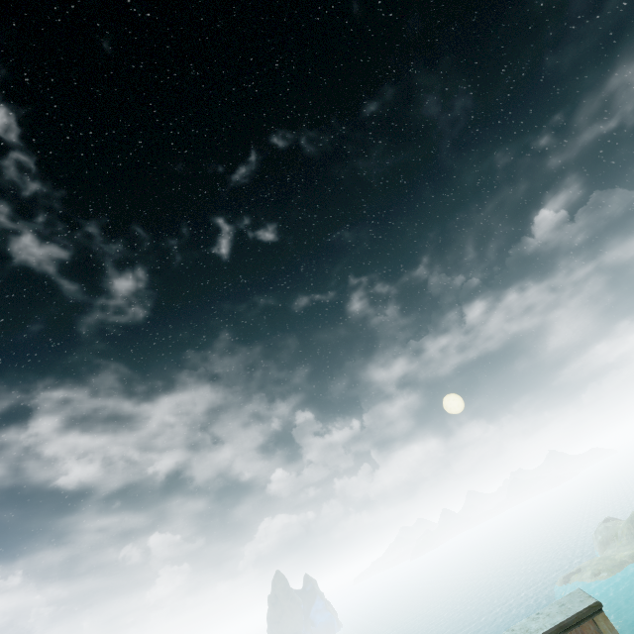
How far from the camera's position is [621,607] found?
56625mm

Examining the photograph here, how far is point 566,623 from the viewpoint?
5.35 meters

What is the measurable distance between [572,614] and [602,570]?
95.5 m

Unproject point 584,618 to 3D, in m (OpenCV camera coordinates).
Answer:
(4.57, 5.14, 5.40)

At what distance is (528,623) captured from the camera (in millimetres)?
5715

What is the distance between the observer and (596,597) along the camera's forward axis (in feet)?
199

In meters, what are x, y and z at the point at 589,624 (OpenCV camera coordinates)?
(4.62, 5.20, 5.36)

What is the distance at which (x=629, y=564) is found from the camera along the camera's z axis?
64938 mm

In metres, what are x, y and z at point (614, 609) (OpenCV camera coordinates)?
(53.67, 52.78, 57.16)

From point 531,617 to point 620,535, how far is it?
360 ft

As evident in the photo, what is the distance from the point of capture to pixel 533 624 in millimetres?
5633

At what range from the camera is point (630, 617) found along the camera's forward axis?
5300cm

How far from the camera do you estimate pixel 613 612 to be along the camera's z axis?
56750 mm

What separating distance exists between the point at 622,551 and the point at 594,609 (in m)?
104

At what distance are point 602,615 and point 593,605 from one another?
190 millimetres

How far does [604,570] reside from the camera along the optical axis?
66125 mm
